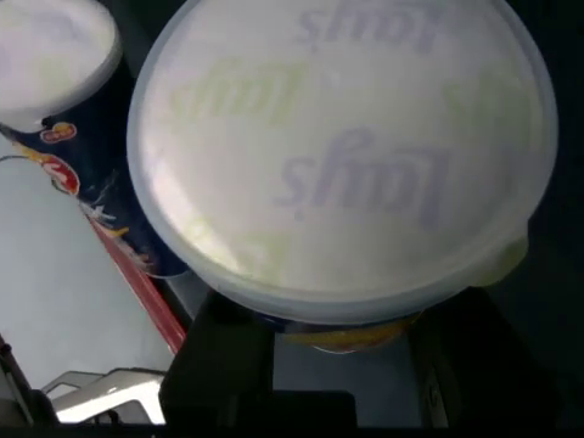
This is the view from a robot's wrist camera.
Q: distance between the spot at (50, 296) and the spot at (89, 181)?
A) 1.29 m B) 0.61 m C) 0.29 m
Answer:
A) 1.29 m
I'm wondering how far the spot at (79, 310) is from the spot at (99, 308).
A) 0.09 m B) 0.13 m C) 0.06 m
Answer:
C) 0.06 m
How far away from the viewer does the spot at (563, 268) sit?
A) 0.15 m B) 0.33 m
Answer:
B) 0.33 m
